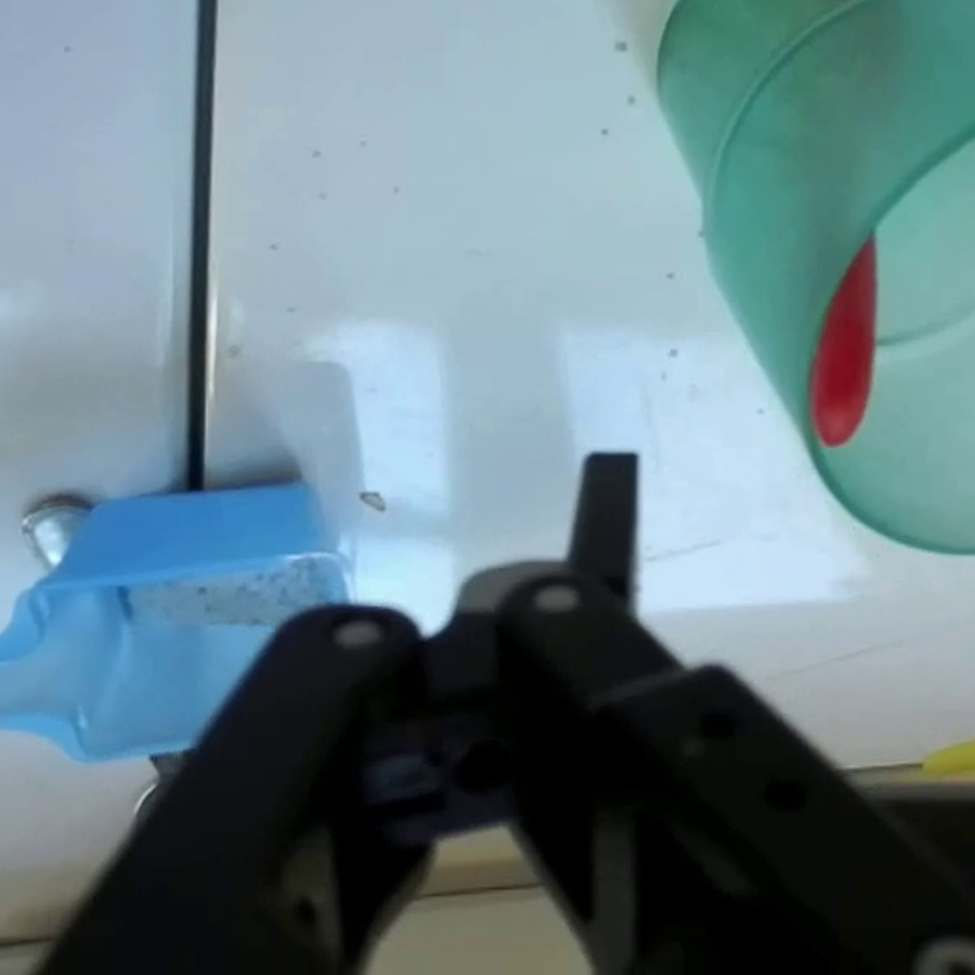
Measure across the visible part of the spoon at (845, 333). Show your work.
Physical span ≈ 2.9 cm
Endpoints: (835, 446), (853, 257)
Span in the image = sqrt((853 - 835)^2 + (446 - 257)^2) = 190 px
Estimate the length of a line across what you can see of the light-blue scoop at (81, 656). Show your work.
Physical span ≈ 6.8 cm
Endpoints: (66, 509), (93, 763)
Span in the image = sqrt((93 - 66)^2 + (763 - 509)^2) = 255 px
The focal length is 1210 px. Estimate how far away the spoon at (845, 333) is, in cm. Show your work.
Depth = focal length * physical span / span in the image = 1210 * 2.9 / 190 = 18.5 cm
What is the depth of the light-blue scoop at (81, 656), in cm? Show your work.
Depth = focal length * physical span / span in the image = 1210 * 6.8 / 255 = 32.3 cm
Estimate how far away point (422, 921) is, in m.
0.428
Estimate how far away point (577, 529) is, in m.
0.137
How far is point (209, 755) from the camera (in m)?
0.097
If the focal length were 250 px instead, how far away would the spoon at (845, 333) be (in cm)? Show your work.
Depth = focal length * physical span / span in the image = 250 * 2.9 / 190 = 3.8 cm
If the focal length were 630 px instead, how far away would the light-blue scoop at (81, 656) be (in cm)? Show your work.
Depth = focal length * physical span / span in the image = 630 * 6.8 / 255 = 16.8 cm
